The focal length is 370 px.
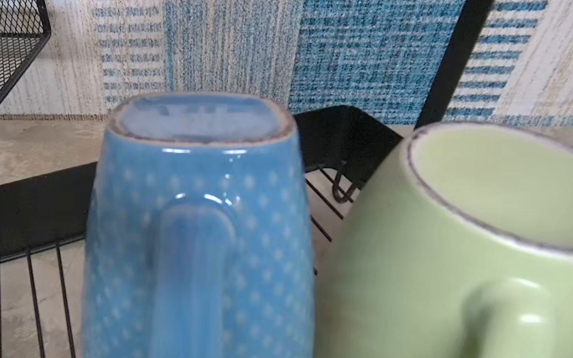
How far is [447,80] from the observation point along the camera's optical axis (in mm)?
227

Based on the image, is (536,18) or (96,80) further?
(536,18)

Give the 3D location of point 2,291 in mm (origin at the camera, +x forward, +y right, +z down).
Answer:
(175, -159, 59)

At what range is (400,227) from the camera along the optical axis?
122mm

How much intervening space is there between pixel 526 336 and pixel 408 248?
0.099ft

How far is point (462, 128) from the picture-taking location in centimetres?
13.3

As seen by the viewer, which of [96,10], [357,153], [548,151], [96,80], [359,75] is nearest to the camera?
[548,151]

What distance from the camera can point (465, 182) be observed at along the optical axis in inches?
5.16

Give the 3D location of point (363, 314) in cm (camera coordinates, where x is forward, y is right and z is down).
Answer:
(13.2, 2.3, 4.2)

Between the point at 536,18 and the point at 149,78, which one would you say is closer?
the point at 149,78

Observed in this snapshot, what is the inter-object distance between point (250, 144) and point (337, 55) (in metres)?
0.332

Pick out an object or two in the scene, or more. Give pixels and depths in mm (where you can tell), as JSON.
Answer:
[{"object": "blue mug", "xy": [265, 276]}, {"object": "green mug", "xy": [415, 322], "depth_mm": 122}]

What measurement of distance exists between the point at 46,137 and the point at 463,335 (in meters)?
0.340

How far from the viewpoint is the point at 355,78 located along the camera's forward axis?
16.18 inches

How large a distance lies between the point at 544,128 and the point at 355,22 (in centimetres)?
19.5

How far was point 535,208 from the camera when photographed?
128mm

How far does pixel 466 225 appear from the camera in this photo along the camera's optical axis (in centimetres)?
11.3

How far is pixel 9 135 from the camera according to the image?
303 mm
